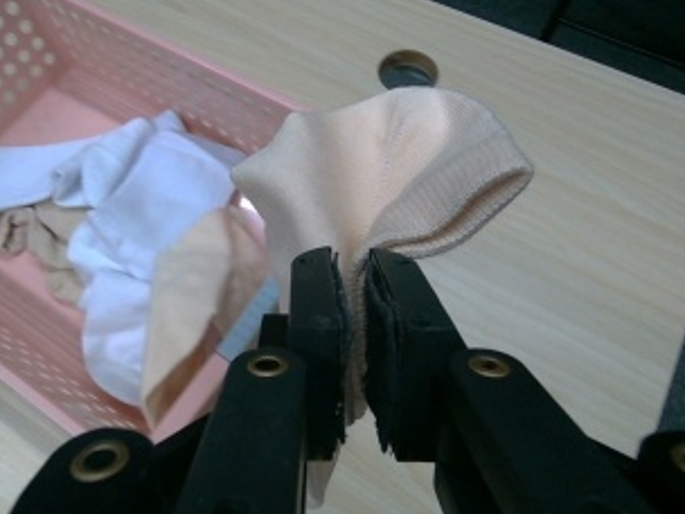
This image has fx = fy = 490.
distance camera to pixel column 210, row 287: 25 centimetres
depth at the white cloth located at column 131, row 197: 31 centimetres
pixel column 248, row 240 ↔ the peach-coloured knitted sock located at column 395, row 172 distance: 20 centimetres
